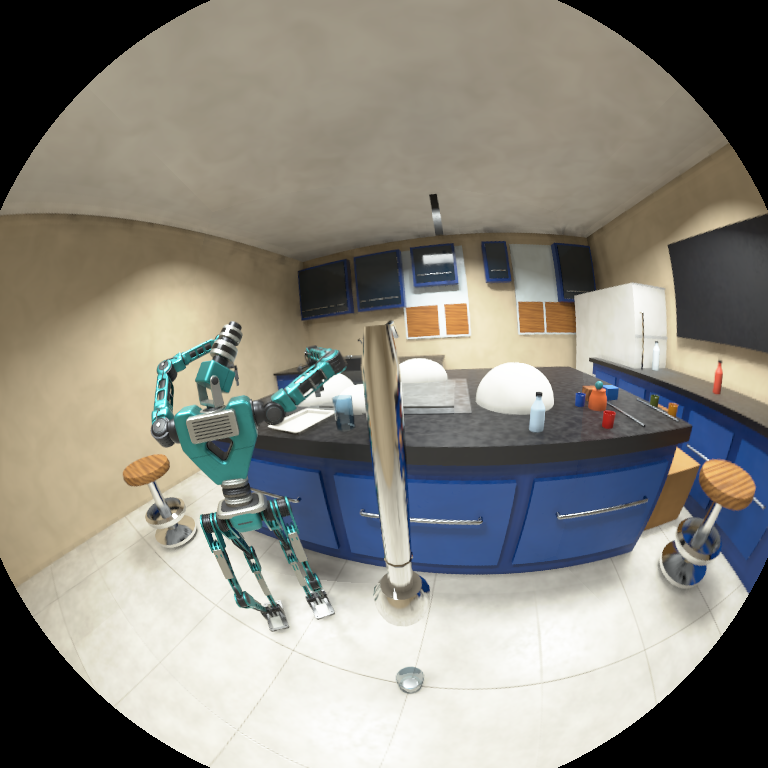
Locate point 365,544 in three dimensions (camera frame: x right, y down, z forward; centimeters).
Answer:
(-10.8, 94.0, 128.1)

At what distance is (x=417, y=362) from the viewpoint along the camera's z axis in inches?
89.11

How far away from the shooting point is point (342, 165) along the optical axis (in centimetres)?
184.7

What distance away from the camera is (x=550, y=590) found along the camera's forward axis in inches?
34.71

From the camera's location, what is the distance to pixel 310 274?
4.72m

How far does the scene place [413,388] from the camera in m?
1.98

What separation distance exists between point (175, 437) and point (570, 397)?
2096 mm

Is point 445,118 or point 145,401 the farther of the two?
point 145,401

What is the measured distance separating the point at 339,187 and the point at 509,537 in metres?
3.50

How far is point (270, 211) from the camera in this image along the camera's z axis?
2.51m

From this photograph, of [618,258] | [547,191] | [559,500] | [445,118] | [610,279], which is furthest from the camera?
[610,279]

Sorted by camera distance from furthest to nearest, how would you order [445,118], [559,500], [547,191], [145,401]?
[547,191] → [145,401] → [445,118] → [559,500]

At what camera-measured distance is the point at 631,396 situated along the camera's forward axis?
3.847 ft

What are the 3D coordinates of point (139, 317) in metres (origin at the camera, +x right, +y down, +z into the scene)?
(-2.693, -0.732, 1.802)

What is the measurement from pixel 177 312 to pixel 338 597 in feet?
10.97

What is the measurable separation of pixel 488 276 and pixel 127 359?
5.26m

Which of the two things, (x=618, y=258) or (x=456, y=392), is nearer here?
(x=456, y=392)

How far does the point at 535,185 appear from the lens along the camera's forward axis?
2024mm

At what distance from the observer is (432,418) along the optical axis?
1.34 m

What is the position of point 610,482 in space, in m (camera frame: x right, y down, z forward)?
(1.100, 0.478, 0.818)

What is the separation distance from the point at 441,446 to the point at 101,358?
3109mm

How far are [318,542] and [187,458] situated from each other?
227.8 cm

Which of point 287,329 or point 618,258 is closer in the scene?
point 618,258
